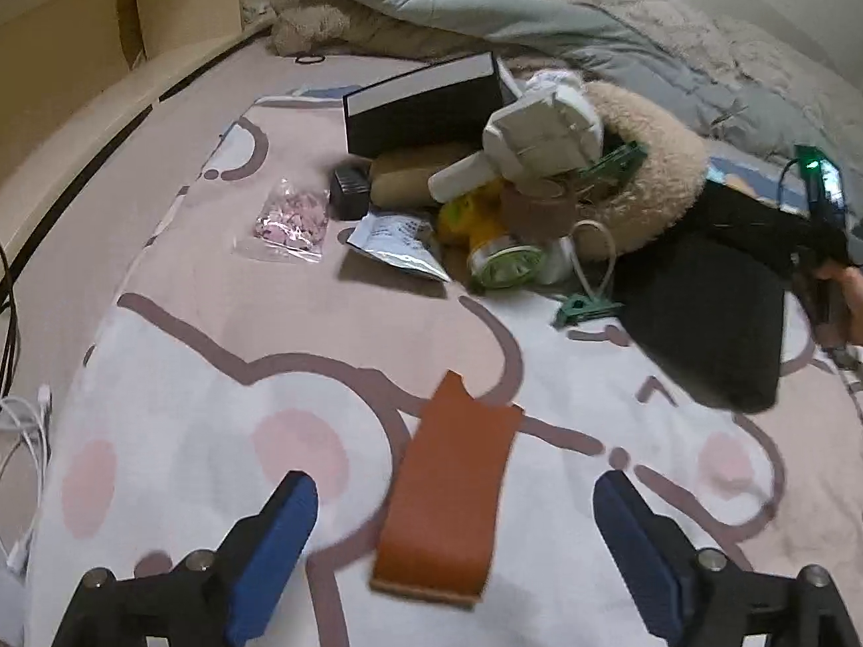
### To push the green clip at (584, 310) off the farther of the photo's left and right edges, which side of it do I poke, left or right? Format: JSON
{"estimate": "right"}

### If I add a logo on one half, which half keeps it off the black cloth pouch at (714, 325), left or right? Format: JSON
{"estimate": "left"}

### Suppose a toss meant for the black cloth pouch at (714, 325) hit the green clip at (584, 310) instead. Did it go wide to the left or right of the target, as seen by the camera? Format: JSON
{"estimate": "left"}

### Suppose the left side of the image were blacked out. Would the part of the pink-filled plastic bag at (293, 220) be hidden? Format: JSON
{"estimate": "yes"}

